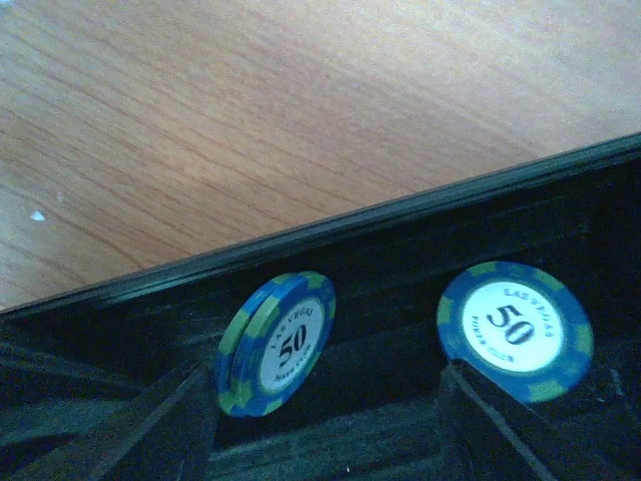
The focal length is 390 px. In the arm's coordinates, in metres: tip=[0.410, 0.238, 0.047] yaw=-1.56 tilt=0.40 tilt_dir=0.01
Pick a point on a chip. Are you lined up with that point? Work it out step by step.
Chip: pixel (508, 320)
Going straight down, the gripper lands at: (325, 352)
Offset right in the picture ~ 0.051 m
Offset up in the picture ~ 0.011 m
Picture right, in the arm's axes = (cos(yaw), sin(yaw)) = (cos(-1.56), sin(-1.56)) = (0.011, -1.000)
Picture up, in the arm's axes = (-sin(yaw), cos(yaw)) = (1.000, 0.011)
Move = offset right * picture right + offset up * picture up = 0.051 * (0.011, -1.000) + 0.011 * (1.000, 0.011) = (0.012, -0.051) m
Target = tip + move = (0.410, 0.238) + (0.012, -0.051) = (0.422, 0.187) m
Length of the move = sqrt(0.012**2 + (-0.051)**2) = 0.052 m
Lined up (within 0.02 m)? 0.052 >= 0.02, so no
